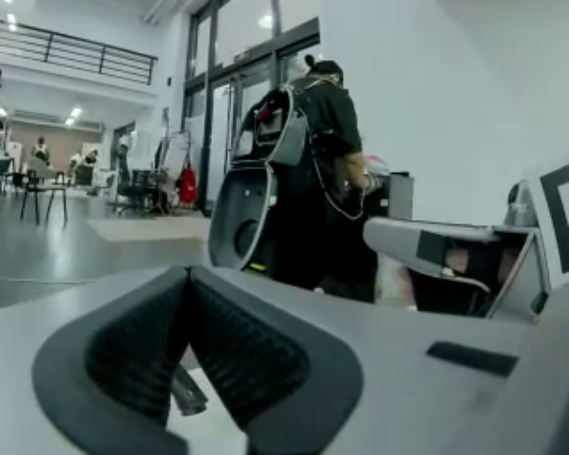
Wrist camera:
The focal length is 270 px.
Query: Between point (409,82) and point (221,127), which is further from where the shot was taken?
Result: point (221,127)
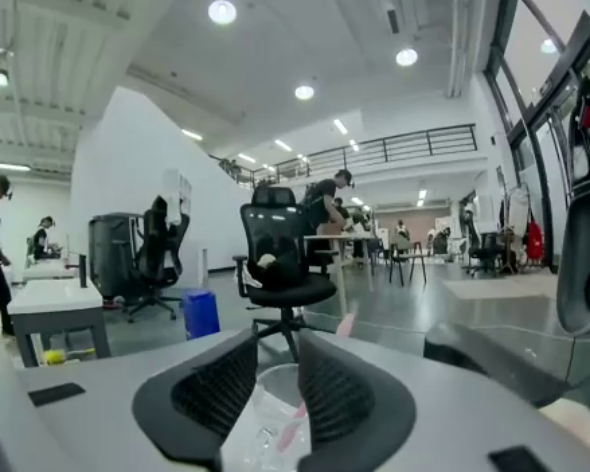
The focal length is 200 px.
Query: Between point (266,94) and point (415,277), which is further from where the shot was taken?
Result: point (266,94)
